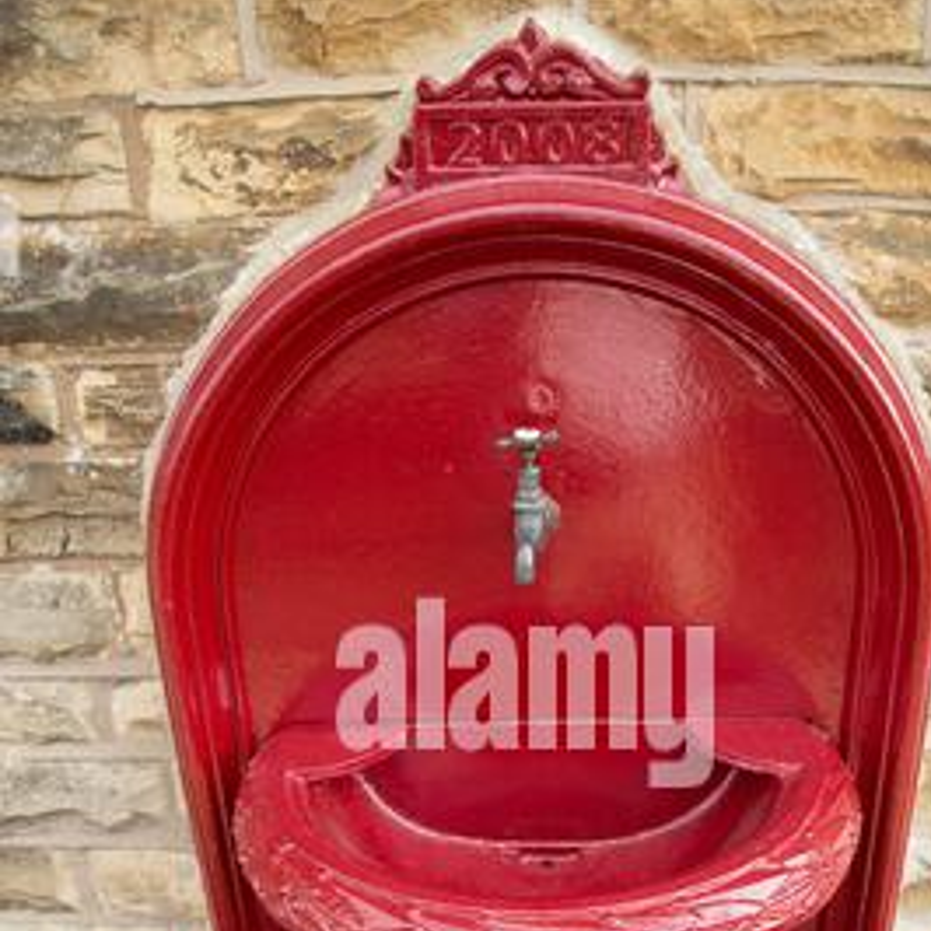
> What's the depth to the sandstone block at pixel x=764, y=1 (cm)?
Around 179 cm.
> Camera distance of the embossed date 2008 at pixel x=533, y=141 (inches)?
The embossed date 2008 at pixel x=533, y=141 sits about 72 in away.
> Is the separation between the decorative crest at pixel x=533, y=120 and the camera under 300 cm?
Yes
